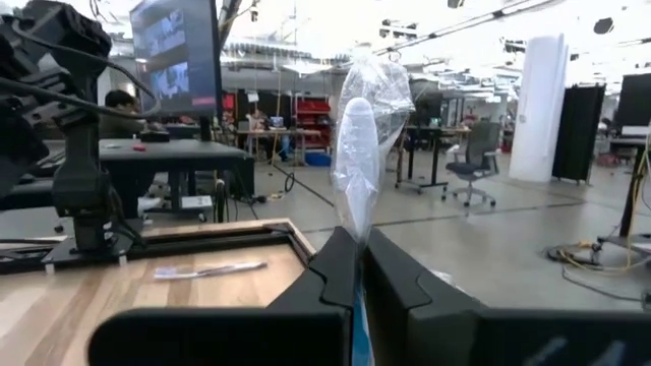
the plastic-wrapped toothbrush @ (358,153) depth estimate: 10.0 centimeters
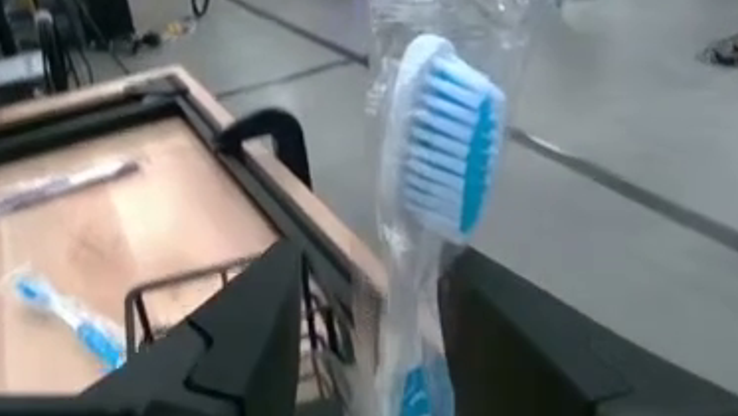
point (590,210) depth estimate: 197.2 centimeters
